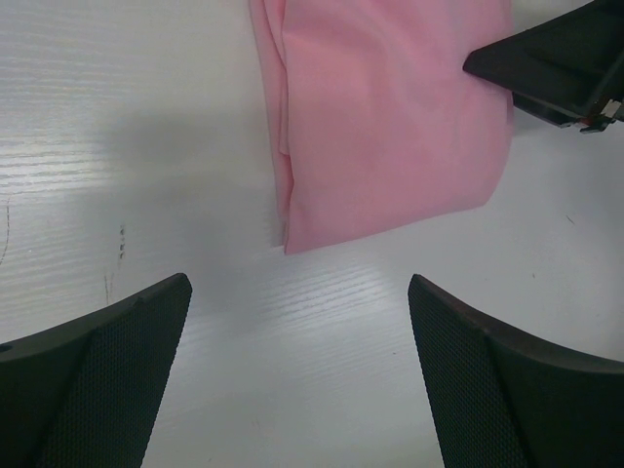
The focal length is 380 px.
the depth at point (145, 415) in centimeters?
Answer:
11.0 centimetres
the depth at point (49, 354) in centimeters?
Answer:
7.2 centimetres
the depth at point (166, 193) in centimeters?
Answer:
22.4 centimetres
